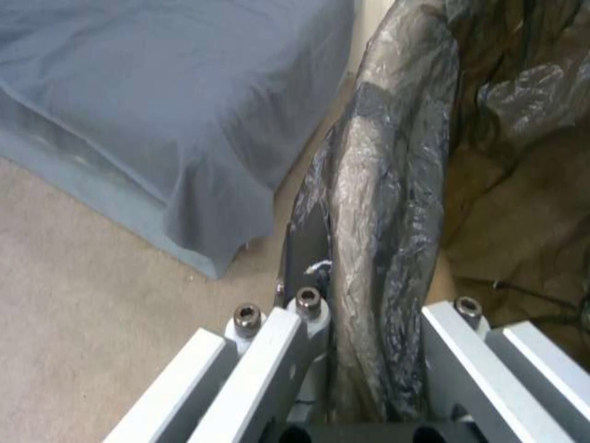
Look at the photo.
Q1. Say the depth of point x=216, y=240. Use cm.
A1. About 51.0 cm.

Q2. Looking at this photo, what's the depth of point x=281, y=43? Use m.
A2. About 0.580 m.

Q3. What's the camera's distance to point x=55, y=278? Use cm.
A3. About 66.9 cm.

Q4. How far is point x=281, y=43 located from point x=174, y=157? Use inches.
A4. About 11.0 in.

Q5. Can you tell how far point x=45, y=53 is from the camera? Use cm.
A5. About 55.8 cm.

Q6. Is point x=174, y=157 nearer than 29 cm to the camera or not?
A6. No.

